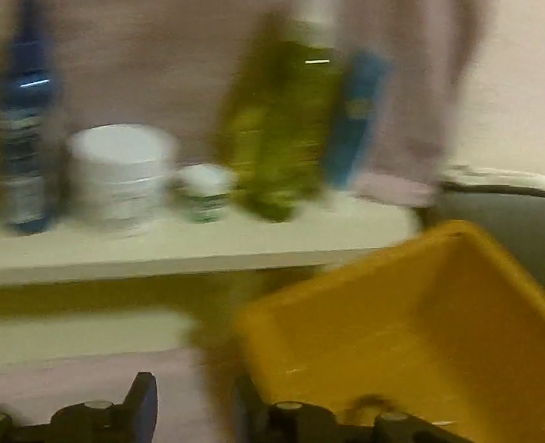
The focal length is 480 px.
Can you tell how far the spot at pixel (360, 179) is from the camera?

42.7 centimetres.

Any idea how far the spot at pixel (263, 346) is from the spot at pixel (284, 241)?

About 7.6 centimetres, straight-line.

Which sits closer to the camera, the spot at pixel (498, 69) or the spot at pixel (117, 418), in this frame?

It's the spot at pixel (117, 418).

